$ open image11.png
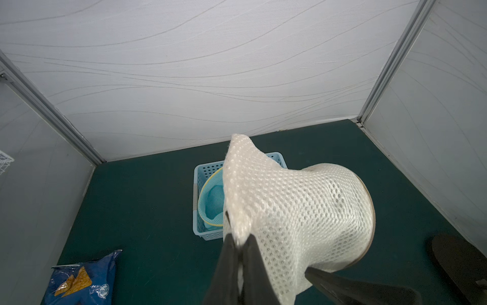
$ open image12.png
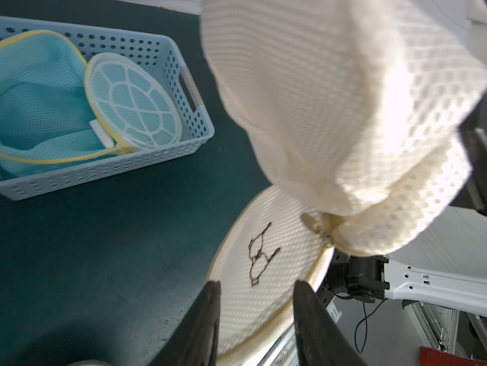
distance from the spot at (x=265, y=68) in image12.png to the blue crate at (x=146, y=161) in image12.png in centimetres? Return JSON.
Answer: {"estimate_cm": 33.8}
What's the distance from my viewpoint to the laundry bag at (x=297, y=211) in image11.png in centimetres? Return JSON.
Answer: {"estimate_cm": 11.5}
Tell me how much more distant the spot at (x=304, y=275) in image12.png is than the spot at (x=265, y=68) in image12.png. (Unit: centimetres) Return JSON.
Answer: {"estimate_cm": 4.1}
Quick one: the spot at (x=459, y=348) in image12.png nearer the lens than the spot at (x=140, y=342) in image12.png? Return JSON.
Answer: {"estimate": false}
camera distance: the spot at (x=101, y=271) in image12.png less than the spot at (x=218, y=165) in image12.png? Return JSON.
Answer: {"estimate": true}
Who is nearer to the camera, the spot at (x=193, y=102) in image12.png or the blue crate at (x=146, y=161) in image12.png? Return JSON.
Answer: {"estimate": "blue crate at (x=146, y=161) in image12.png"}
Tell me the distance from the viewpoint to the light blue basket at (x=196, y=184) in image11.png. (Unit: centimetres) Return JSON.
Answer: {"estimate_cm": 52.1}
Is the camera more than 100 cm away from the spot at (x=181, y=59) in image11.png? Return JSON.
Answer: {"estimate": false}
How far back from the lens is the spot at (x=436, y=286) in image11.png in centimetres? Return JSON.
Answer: {"estimate_cm": 40.6}
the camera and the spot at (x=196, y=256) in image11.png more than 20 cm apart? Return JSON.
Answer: {"estimate": true}
